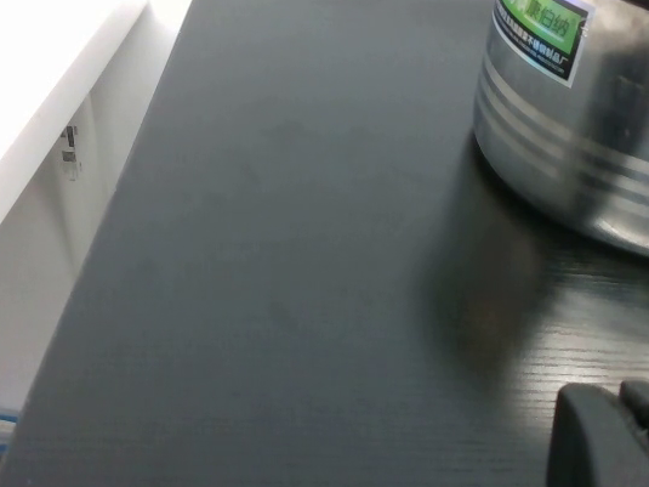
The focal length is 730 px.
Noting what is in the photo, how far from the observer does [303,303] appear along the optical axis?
329 mm

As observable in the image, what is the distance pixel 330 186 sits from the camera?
0.401 metres

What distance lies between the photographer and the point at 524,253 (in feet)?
1.204

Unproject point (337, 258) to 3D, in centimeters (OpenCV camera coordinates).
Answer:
(0.6, 0.7, 35.5)

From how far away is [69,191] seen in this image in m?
0.701

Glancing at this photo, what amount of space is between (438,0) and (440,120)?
198 millimetres

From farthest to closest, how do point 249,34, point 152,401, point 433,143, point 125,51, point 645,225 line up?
1. point 125,51
2. point 249,34
3. point 433,143
4. point 645,225
5. point 152,401

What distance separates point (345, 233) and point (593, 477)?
284 mm

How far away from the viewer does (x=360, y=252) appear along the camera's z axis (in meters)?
0.359

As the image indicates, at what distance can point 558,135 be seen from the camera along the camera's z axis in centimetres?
35.5

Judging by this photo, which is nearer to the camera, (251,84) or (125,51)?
(251,84)

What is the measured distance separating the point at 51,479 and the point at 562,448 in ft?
0.668

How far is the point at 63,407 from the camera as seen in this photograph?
0.279 metres

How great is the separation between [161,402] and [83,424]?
2.9 cm

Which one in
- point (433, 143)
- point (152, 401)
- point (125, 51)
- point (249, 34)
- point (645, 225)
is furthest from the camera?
point (125, 51)

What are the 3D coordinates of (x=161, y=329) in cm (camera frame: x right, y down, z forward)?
(-6.9, 3.7, 31.2)

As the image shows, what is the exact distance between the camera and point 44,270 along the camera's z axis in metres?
0.730

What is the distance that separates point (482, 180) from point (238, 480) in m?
0.229

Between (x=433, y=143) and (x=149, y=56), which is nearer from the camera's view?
(x=433, y=143)

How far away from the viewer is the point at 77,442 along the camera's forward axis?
26.7cm

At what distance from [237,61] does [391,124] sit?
0.414 feet

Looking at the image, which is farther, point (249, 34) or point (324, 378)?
point (249, 34)

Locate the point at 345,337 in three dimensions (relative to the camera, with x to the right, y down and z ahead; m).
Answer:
(0.009, 0.040, 0.315)
